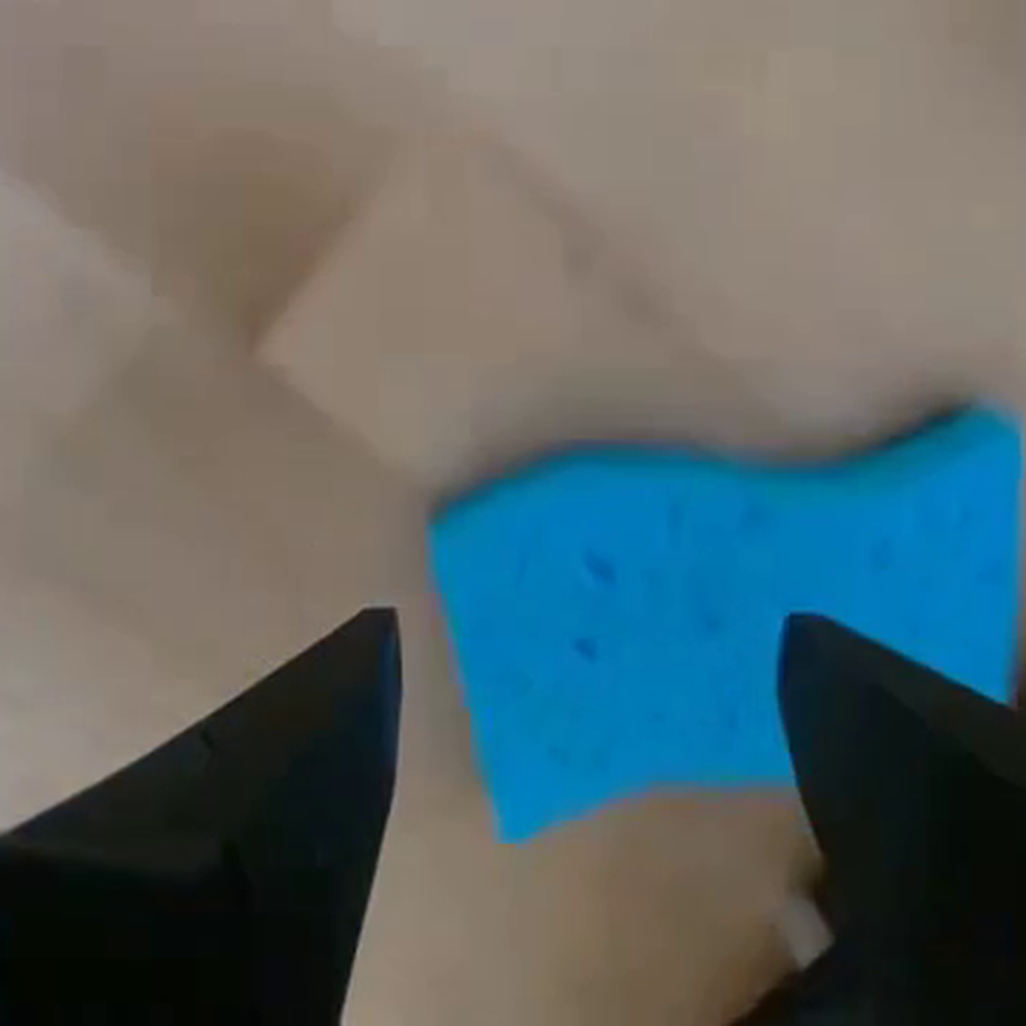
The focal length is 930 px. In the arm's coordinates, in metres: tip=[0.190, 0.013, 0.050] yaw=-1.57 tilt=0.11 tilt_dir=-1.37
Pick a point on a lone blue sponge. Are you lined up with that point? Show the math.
Lone blue sponge: at (731, 642)
Where the gripper would land: (557, 553)
Offset right in the picture ≈ 0.029 m
Offset up in the picture ≈ -0.016 m
Picture right, in the arm's axes = (cos(yaw), sin(yaw)) = (cos(-1.57), sin(-1.57)) = (0.001, -1.000)
Picture up, in the arm's axes = (-sin(yaw), cos(yaw)) = (1.000, 0.001)
Move = offset right × picture right + offset up × picture up = 0.029 × (0.001, -1.000) + (-0.016) × (1.000, 0.001) = (-0.016, -0.029) m
Target = tip + move = (0.190, 0.013) + (-0.016, -0.029) = (0.174, -0.016) m
Distance to move = √((-0.016)² + (-0.029)²) = 0.033 m
Lined up (within 0.02 m)? 0.033 ≥ 0.02, so no
